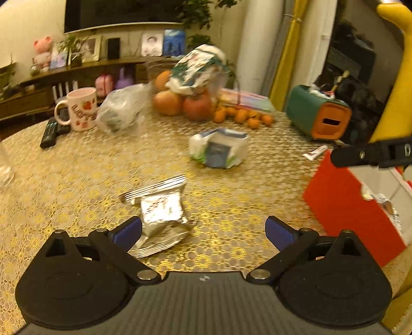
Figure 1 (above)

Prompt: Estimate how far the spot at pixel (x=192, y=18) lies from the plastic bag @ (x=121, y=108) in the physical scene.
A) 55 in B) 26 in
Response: A

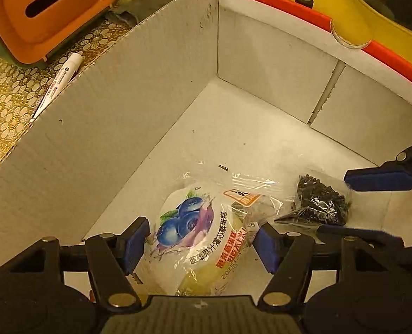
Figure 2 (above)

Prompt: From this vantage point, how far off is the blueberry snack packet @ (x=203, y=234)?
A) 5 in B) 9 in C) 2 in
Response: A

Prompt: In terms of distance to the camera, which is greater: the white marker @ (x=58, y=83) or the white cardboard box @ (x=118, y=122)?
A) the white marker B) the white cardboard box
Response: A

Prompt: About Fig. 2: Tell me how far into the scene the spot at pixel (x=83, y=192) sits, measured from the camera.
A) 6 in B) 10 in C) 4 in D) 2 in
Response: A

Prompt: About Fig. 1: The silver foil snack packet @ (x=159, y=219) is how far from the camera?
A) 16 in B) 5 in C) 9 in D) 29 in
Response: C

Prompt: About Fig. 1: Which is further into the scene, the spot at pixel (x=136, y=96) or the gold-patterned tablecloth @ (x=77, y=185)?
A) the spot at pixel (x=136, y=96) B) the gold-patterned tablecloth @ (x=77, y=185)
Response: A

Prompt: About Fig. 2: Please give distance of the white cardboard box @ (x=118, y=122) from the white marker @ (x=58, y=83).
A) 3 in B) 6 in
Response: B

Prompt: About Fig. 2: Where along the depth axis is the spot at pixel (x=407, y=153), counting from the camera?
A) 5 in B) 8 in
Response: A

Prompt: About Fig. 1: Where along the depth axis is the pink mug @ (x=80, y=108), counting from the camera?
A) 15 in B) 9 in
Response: A

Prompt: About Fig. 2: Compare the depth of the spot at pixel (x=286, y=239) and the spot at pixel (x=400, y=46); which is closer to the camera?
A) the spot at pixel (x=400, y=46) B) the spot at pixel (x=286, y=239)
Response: B

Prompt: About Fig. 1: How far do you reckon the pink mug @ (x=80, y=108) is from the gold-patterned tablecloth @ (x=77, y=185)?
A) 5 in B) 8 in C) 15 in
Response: B

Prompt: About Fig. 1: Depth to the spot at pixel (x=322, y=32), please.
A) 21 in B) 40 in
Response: B

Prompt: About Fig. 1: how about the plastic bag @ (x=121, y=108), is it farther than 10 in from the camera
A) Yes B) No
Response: A

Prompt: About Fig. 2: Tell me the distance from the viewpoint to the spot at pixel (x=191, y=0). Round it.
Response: 6 in

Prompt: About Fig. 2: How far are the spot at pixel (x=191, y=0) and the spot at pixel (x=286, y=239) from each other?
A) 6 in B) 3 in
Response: A

